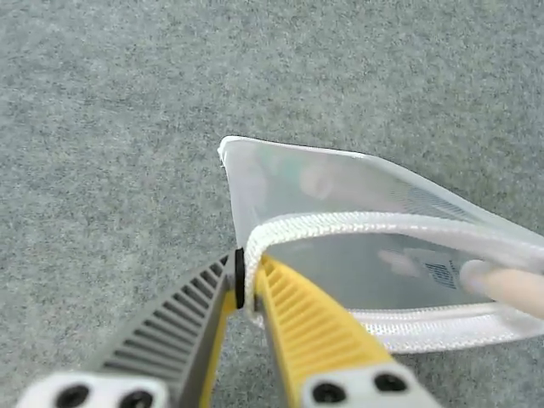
(1) How far is pixel (414, 110) from where the picture was taken? Measure in inches. Leave out the unit.
Solution: 13.4
(2) So is the grey felt table at pixel (103, 103) further from the camera than 5 inches, would you say?
Solution: yes
(3) In this photo, does pixel (526, 98) lie less than 6.1 inches from the point the shot was taken from?
Solution: no
(4) Give the depth of pixel (132, 120) relative to the camera. Measure in inches. Leave out the unit.
Solution: 12.0
(5) As seen in the photo, which lies farther from the camera: pixel (484, 237) or pixel (450, 388)?
Solution: pixel (450, 388)
